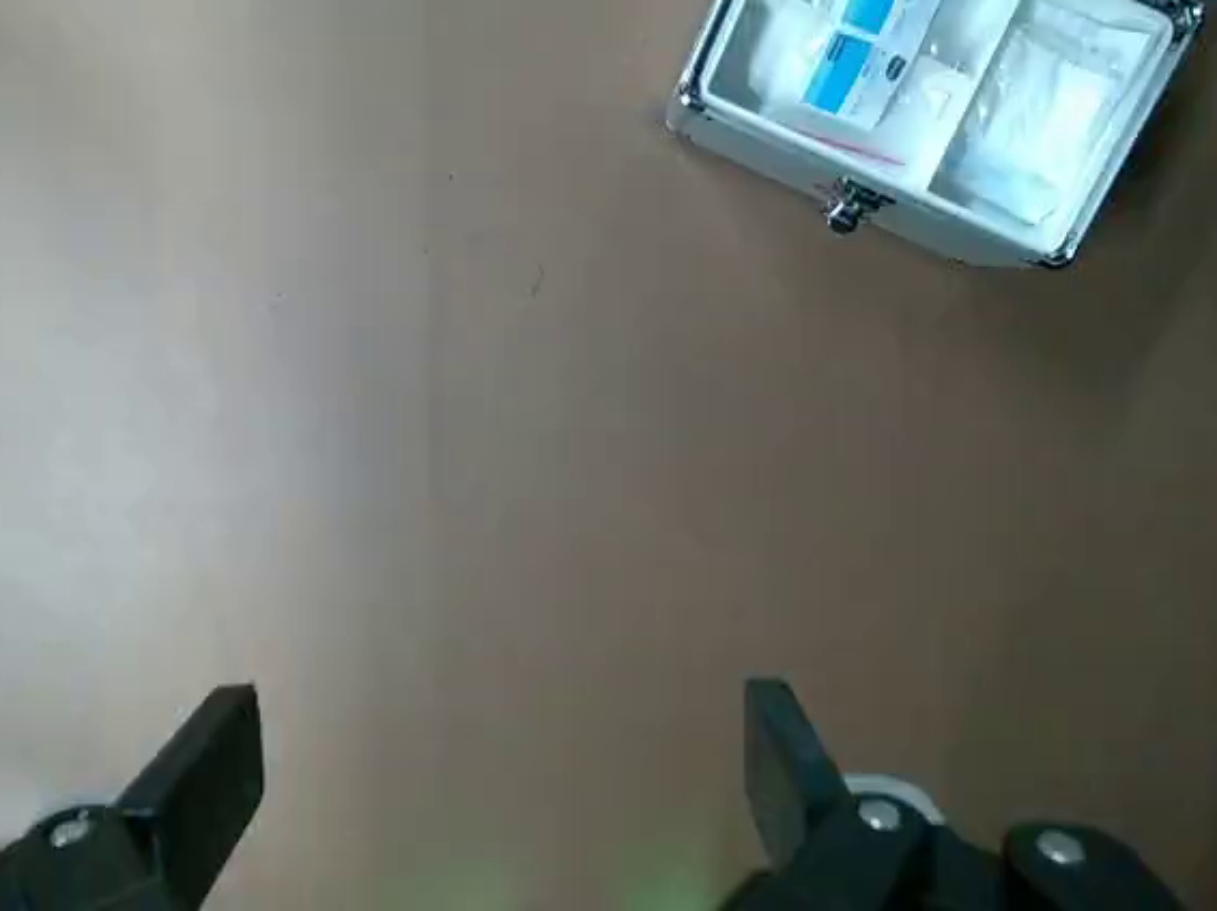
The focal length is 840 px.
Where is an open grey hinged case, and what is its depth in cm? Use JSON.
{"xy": [940, 74], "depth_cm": 48.5}
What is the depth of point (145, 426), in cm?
64.4
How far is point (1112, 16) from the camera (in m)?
0.476
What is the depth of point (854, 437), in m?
0.619
